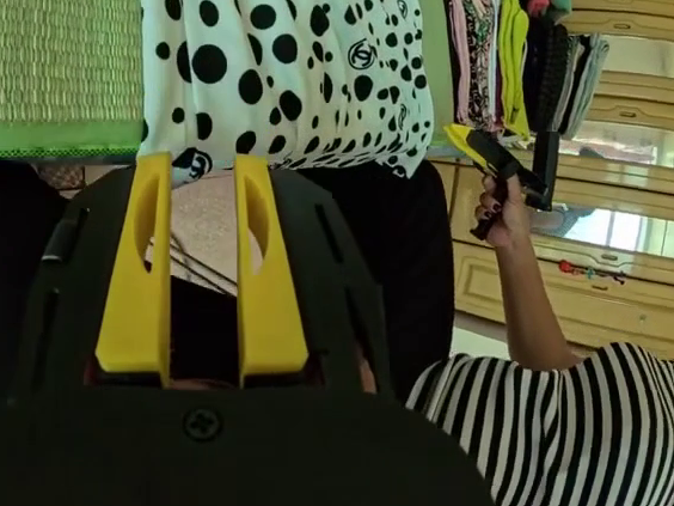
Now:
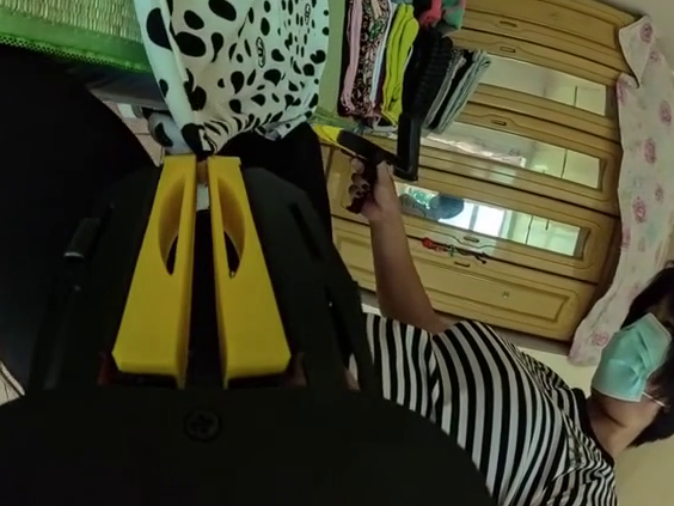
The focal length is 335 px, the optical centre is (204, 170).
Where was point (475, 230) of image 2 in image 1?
[612, 245]
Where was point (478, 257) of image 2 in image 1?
[616, 277]
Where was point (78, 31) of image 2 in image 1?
[93, 124]
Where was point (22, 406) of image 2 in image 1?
on the gripper
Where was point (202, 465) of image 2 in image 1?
on the gripper
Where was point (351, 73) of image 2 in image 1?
[465, 85]
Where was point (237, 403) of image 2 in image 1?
on the gripper
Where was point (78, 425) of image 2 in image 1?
on the gripper
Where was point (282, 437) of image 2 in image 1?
on the gripper
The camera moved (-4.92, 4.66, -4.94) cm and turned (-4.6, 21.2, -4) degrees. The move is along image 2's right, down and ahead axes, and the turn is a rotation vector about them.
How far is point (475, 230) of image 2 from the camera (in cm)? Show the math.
Match in image 1: (612, 245)
Lens distortion: too large to triangulate
Depth ≈ 147.0 cm
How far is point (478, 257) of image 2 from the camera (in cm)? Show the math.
Match in image 1: (616, 277)
Lens distortion: too large to triangulate
Depth ≈ 145.2 cm
